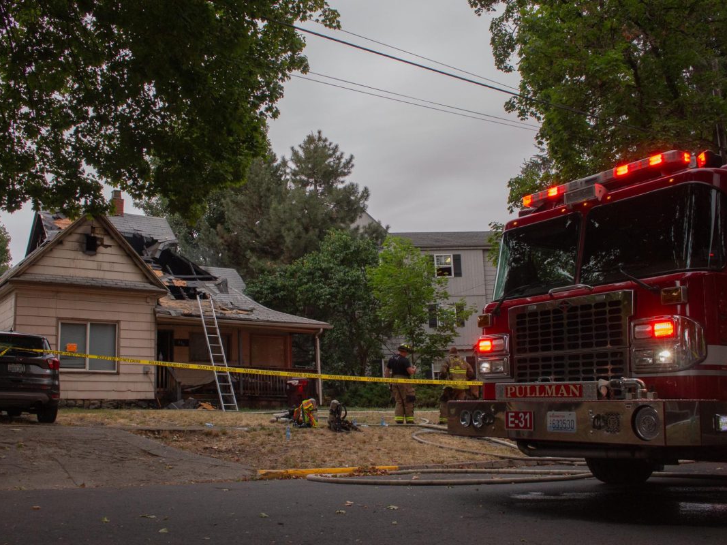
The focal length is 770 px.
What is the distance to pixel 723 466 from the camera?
11.2 meters

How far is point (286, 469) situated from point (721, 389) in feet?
20.4

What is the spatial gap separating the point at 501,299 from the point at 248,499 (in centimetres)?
312

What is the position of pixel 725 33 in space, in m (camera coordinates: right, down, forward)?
(7.35, -4.85, 15.73)

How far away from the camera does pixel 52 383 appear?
1361 centimetres

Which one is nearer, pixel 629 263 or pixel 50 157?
pixel 629 263

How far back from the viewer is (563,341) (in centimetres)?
681

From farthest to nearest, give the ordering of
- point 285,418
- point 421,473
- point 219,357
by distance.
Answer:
point 219,357, point 285,418, point 421,473

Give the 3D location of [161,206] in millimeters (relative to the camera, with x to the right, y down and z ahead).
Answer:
(-12868, -4238, 49327)

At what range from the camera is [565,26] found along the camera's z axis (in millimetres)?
15388

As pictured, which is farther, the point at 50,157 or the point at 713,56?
the point at 713,56

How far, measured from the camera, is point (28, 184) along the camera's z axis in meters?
10.9

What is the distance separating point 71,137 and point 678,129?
427 inches

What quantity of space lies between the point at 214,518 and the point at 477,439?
27.9ft

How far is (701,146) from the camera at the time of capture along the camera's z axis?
15.6 metres

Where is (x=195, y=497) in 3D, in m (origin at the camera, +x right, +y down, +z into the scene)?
(-1.65, 2.22, 7.61)

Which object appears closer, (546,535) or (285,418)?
(546,535)

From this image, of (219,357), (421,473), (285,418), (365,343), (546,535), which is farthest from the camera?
(365,343)

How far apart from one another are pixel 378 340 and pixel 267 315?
35.3ft

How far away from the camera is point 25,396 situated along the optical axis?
43.4 feet

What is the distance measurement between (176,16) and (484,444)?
8.48 metres

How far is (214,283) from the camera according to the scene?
95.8 ft

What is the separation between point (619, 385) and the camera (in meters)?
6.10
